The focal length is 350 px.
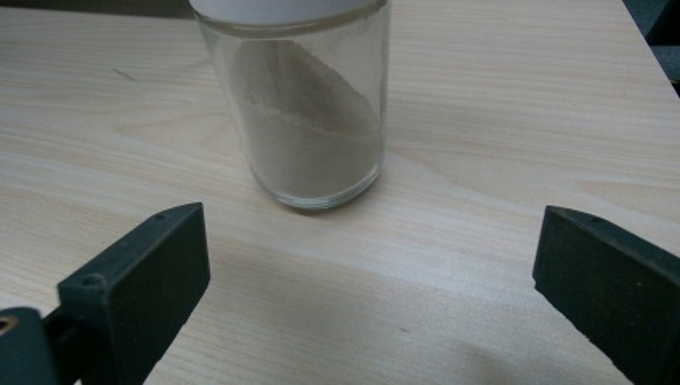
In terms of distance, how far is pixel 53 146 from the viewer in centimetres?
22.8

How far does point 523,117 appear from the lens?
222mm

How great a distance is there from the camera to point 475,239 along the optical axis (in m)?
0.164

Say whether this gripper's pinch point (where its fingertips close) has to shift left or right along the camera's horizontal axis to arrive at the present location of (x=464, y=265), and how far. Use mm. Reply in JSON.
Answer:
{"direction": "right", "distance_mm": 47}

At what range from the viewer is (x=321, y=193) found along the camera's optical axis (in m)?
0.169

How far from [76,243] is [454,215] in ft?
0.626

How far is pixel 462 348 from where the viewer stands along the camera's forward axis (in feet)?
0.432

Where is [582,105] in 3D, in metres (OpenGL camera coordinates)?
(0.159, 0.057, -0.226)

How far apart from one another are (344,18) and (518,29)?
259mm

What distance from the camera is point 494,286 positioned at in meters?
0.148

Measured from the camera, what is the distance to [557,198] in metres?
0.177

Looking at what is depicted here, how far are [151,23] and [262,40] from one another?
1.066 feet

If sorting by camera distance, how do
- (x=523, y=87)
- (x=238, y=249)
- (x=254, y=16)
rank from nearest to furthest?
1. (x=254, y=16)
2. (x=238, y=249)
3. (x=523, y=87)

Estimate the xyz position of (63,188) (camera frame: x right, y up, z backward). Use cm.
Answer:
(-16.1, 0.2, -20.1)

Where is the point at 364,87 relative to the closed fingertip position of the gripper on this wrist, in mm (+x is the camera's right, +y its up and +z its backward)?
(1, 49, -28)

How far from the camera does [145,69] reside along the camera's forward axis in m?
0.292

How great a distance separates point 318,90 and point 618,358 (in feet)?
0.374

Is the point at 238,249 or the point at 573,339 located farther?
the point at 238,249

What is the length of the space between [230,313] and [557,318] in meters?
0.132

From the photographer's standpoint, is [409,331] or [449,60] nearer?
[409,331]

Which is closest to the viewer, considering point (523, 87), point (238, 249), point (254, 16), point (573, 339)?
point (254, 16)

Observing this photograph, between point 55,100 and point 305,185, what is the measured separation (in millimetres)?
237

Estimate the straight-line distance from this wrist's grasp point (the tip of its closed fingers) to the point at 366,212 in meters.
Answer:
0.066

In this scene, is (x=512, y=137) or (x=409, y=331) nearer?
(x=409, y=331)

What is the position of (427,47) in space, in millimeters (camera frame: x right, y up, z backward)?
(74, 122, -292)

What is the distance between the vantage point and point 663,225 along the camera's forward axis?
0.533 feet

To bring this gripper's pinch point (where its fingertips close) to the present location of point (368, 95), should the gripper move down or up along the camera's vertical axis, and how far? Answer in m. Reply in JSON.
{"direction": "up", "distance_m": 0.047}
